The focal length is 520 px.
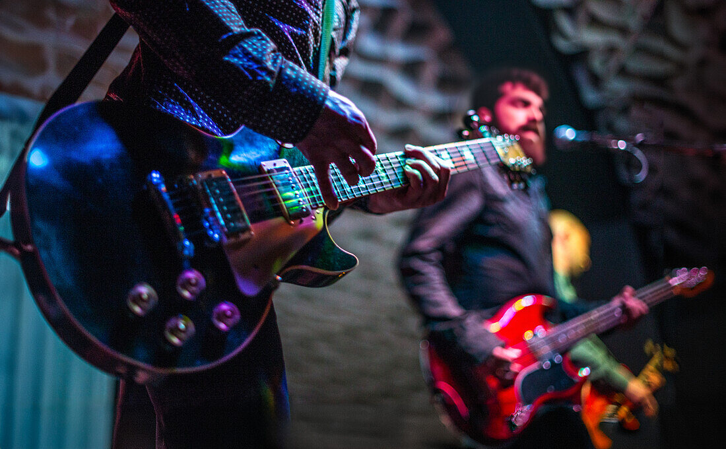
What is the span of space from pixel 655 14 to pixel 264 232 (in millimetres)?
3225

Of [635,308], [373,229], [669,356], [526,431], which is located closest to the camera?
[526,431]

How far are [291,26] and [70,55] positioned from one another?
84cm

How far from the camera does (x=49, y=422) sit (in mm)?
1438

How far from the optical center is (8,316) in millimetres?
1332

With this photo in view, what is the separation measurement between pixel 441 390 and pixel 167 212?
127cm

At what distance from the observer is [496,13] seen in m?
2.82

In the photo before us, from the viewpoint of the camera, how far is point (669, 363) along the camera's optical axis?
288cm

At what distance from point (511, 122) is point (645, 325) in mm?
1648

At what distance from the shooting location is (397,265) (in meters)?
1.98

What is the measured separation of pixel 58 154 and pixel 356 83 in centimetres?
263

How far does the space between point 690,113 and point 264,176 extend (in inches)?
135

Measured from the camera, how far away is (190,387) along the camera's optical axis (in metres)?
0.86

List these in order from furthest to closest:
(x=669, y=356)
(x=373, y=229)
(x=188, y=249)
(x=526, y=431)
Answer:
(x=373, y=229) > (x=669, y=356) > (x=526, y=431) > (x=188, y=249)

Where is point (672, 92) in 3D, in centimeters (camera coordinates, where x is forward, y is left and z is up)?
(339, -200, 86)

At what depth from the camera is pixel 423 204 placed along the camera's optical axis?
1.24m

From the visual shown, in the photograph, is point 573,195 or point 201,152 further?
point 573,195

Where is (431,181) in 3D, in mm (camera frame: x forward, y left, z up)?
(1204, -157, 98)

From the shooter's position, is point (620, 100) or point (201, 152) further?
point (620, 100)

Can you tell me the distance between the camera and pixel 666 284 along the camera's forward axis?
2.46 m

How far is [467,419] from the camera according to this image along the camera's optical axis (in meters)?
1.72

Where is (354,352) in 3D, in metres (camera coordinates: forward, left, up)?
(3.22, 0.05, -0.79)

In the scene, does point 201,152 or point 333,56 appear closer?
point 201,152
